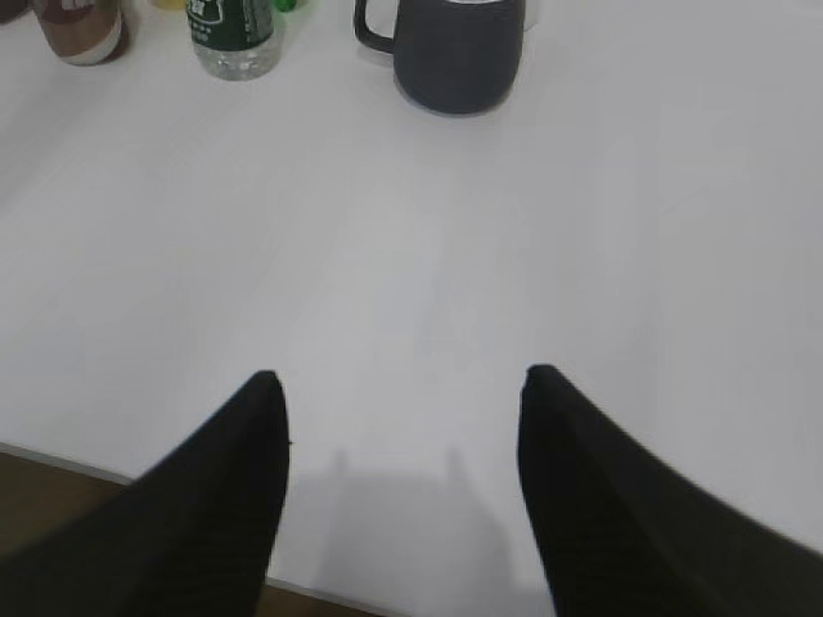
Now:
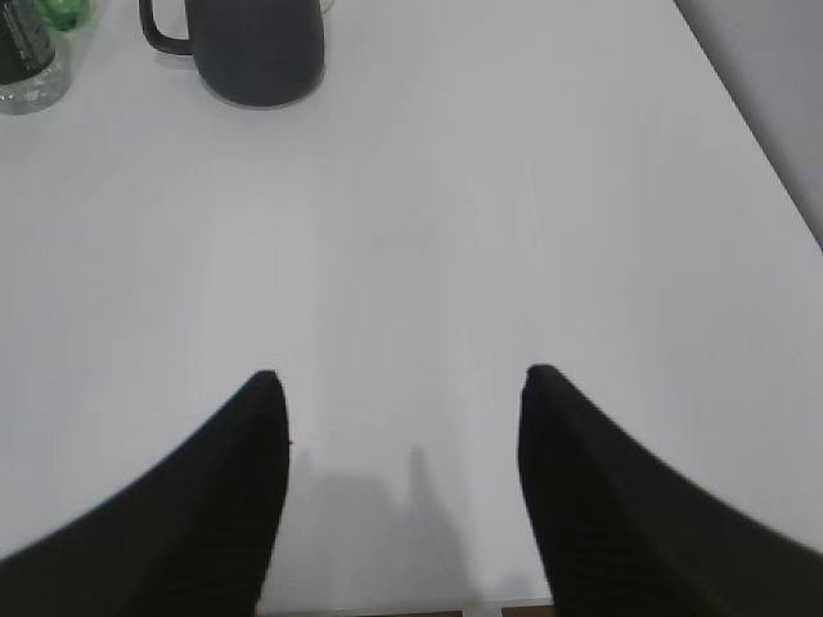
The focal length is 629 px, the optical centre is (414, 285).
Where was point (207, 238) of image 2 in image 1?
[368, 227]
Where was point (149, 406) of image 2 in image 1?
[285, 372]
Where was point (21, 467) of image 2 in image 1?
[165, 398]
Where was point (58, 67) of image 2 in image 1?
[273, 44]
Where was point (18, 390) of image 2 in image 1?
[178, 327]
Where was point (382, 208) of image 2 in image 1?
[541, 234]
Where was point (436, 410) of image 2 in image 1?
hidden
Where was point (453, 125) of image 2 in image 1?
[633, 164]
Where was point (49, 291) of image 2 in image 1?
[222, 245]
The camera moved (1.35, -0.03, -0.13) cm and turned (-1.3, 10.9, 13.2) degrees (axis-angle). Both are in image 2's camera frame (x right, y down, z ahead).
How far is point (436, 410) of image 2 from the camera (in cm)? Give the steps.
Match in image 1: hidden, so can't triangulate
Estimated depth ≈ 30.5 cm
